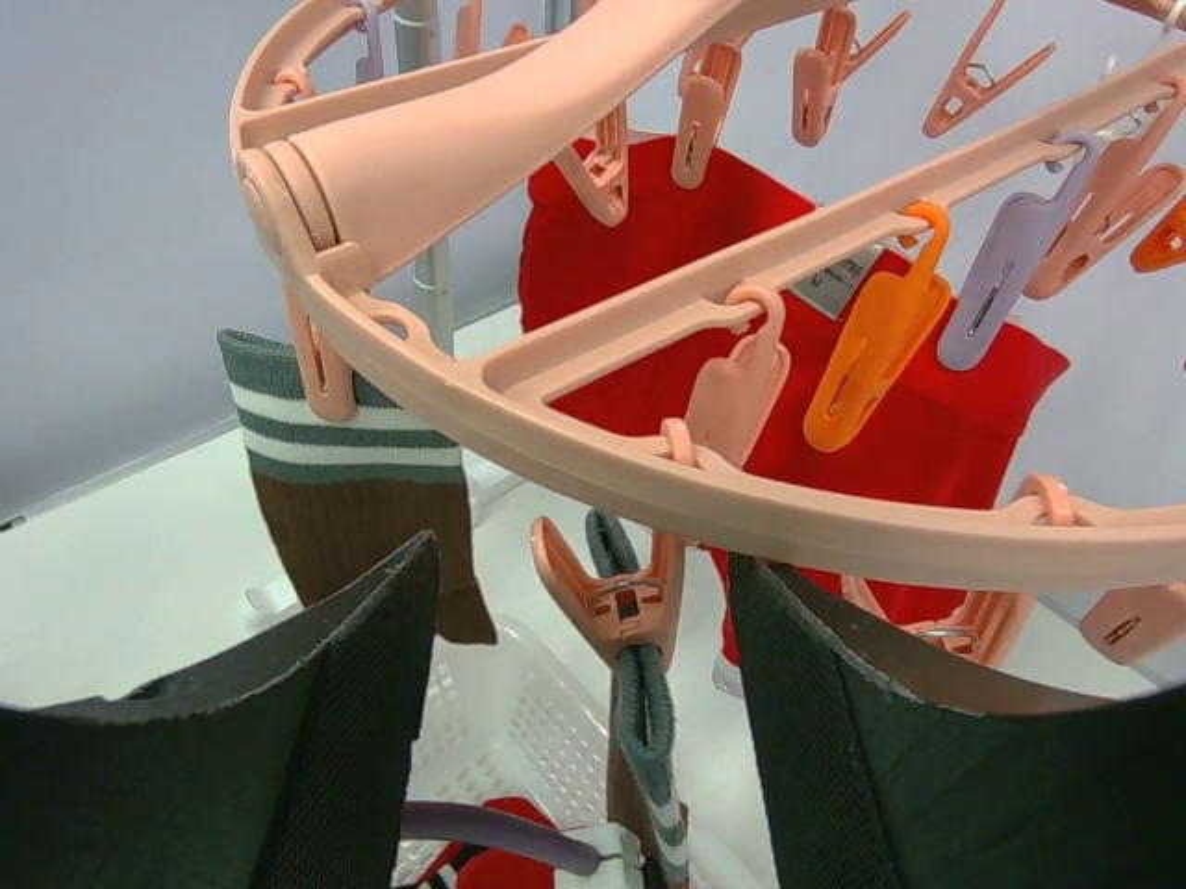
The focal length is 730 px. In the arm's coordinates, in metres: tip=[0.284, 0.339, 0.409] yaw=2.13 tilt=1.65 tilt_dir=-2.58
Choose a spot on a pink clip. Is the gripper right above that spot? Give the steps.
Pink clip: at (621, 602)
Going straight down, the gripper lands at: (578, 564)
Error right in the image: about 0.009 m
Error up in the image: about -0.008 m
Image right, in the arm's axes = (cos(yaw), sin(yaw)) = (cos(2.13), sin(2.13)) = (-0.531, 0.848)
Image up, in the arm's axes = (-sin(yaw), cos(yaw)) = (-0.848, -0.531)
Move = error right * image right + error up * image up = 0.009 * (-0.531, 0.848) + (-0.008) * (-0.848, -0.531) = (0.002, 0.012) m
Target = tip + move = (0.284, 0.339) + (0.002, 0.012) = (0.286, 0.351) m
Length of the move = sqrt(0.002^2 + 0.012^2) = 0.012 m
Lined up (within 0.02 m)? 0.012 < 0.02, so yes
